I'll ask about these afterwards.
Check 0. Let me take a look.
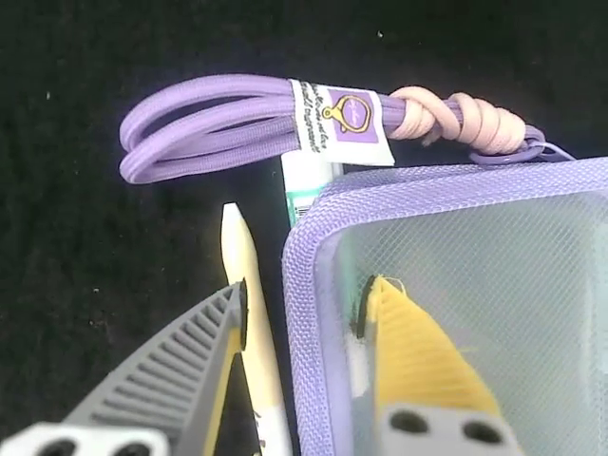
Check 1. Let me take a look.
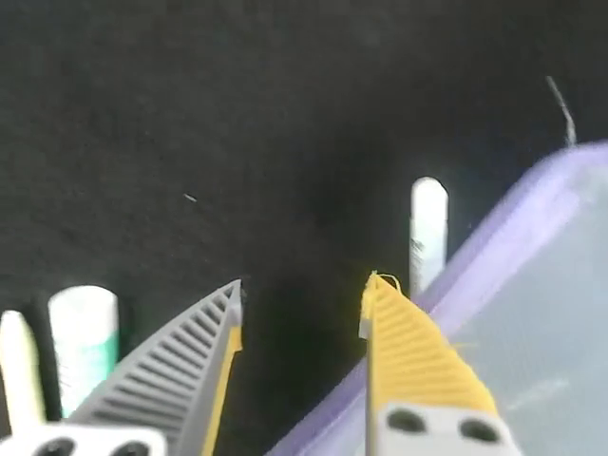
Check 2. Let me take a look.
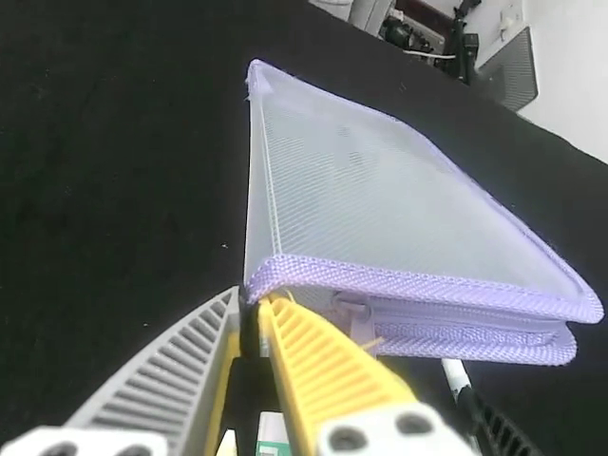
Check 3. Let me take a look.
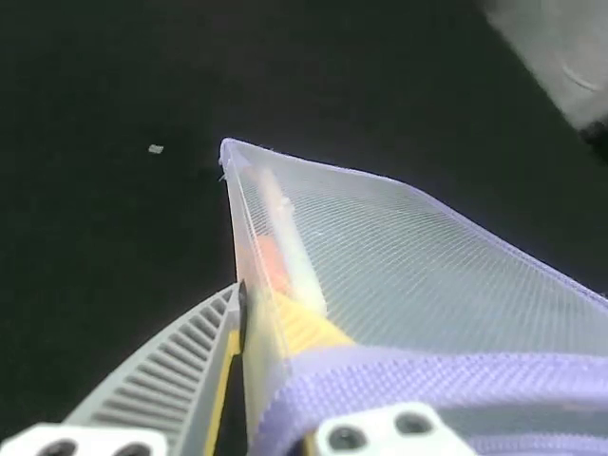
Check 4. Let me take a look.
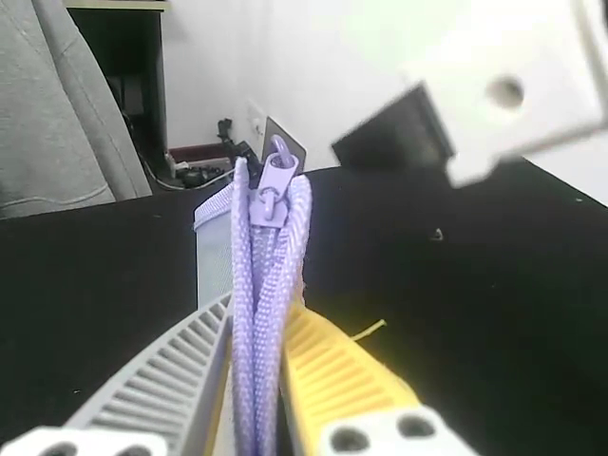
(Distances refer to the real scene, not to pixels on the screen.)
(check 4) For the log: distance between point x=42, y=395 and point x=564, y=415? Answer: About 408 mm apart.
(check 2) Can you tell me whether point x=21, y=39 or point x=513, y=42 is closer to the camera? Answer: Should be point x=21, y=39.
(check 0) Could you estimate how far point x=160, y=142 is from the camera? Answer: It's about 126 mm away.
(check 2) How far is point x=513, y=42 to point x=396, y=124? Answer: Roughly 1177 mm in a straight line.
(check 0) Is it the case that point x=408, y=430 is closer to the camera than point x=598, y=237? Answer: Yes.
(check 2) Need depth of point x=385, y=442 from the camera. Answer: 69 mm or so.
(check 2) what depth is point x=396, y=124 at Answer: Estimated at 307 mm.
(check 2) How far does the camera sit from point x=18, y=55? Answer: Estimated at 243 mm.
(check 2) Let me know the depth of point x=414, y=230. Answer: Its depth is about 207 mm.
